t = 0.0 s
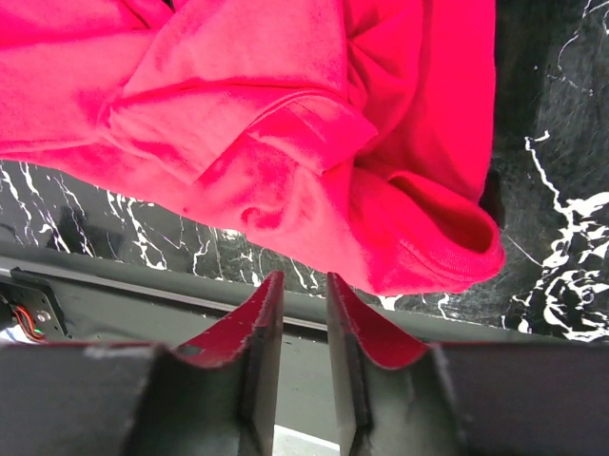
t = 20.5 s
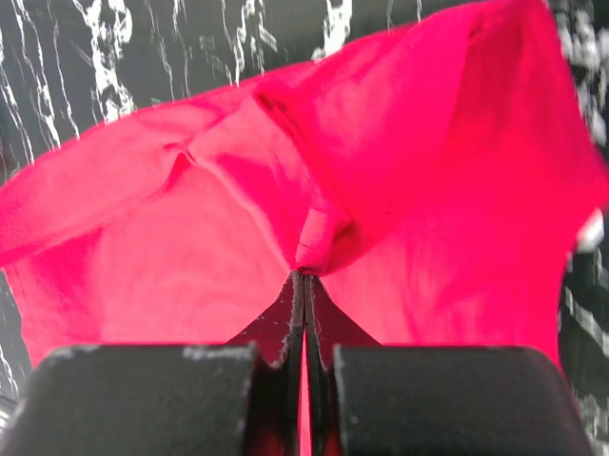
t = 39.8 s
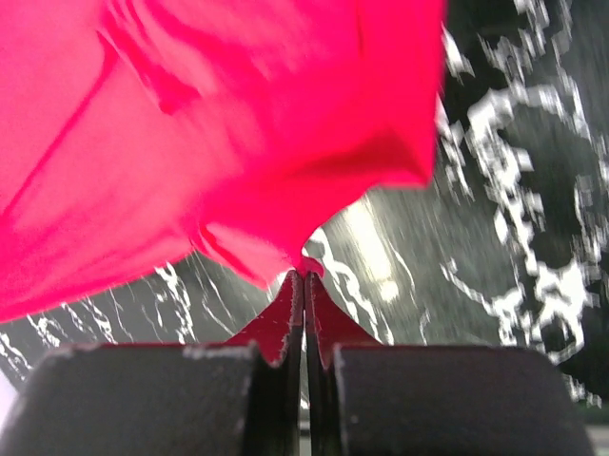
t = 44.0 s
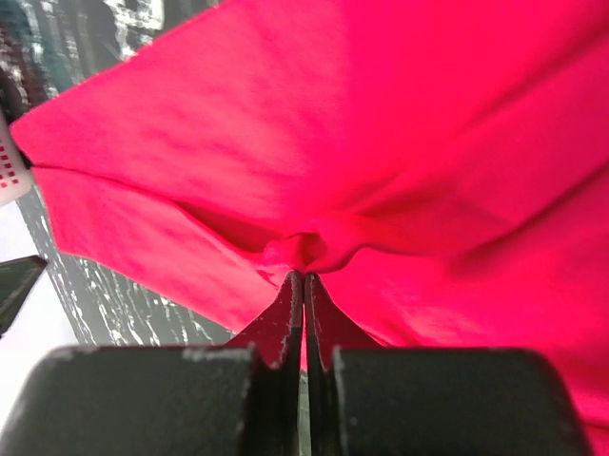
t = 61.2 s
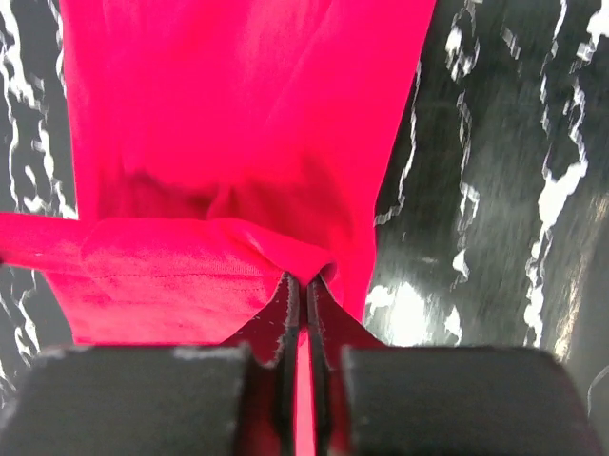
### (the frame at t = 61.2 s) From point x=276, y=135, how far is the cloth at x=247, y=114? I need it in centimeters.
~2.0 centimeters

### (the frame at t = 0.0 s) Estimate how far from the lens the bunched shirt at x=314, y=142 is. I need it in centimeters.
~18.3 centimeters

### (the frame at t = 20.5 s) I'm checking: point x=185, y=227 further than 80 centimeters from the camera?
nope

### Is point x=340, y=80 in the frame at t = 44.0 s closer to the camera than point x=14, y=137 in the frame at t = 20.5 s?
yep

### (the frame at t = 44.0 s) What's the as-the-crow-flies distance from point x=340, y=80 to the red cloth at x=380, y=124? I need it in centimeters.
~2.5 centimeters

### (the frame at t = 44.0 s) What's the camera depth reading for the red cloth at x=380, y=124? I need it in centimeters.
~14.7 centimeters

